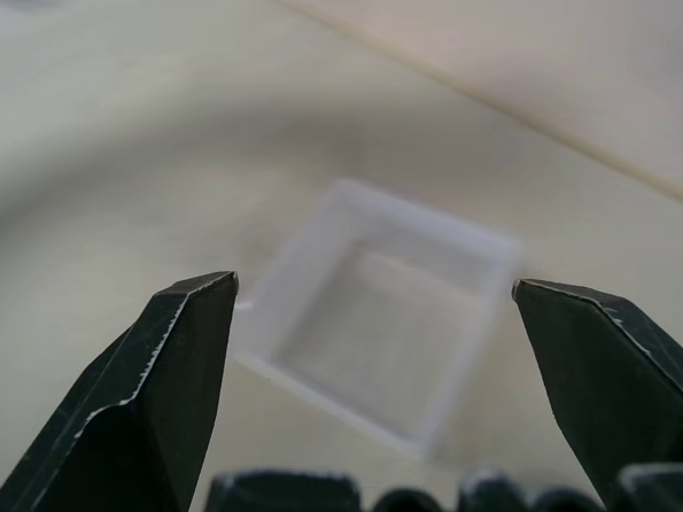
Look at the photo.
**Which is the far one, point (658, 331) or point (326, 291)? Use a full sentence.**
Checking point (658, 331) against point (326, 291), the farther from the camera turns out to be point (326, 291).

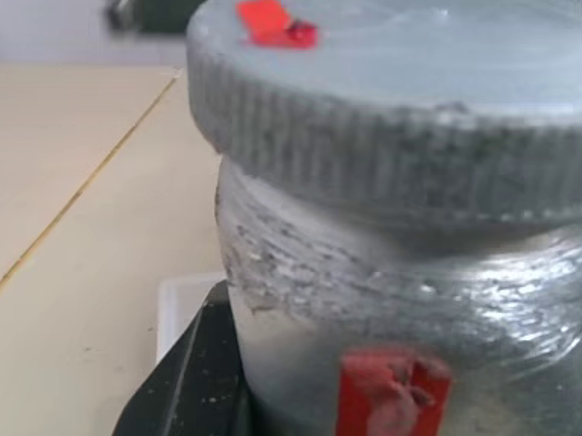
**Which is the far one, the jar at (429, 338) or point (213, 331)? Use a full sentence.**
Checking the jar at (429, 338) against point (213, 331), the farther from the camera turns out to be point (213, 331).

